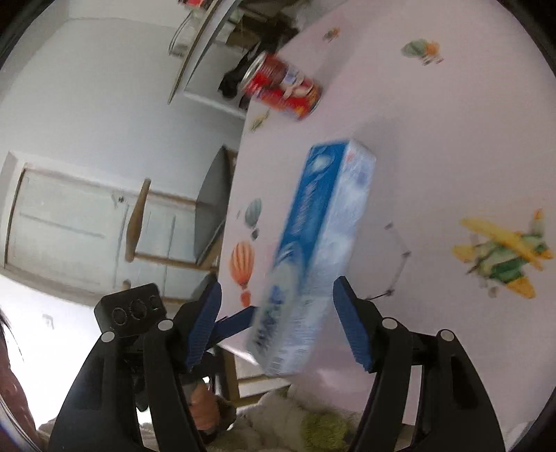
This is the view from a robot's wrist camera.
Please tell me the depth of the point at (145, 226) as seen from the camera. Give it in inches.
57.0 inches

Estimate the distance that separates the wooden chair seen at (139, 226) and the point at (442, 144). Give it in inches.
39.9 inches

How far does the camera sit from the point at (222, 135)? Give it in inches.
61.6 inches

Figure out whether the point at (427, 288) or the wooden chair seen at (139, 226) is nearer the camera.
the point at (427, 288)

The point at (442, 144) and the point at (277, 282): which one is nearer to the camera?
the point at (442, 144)

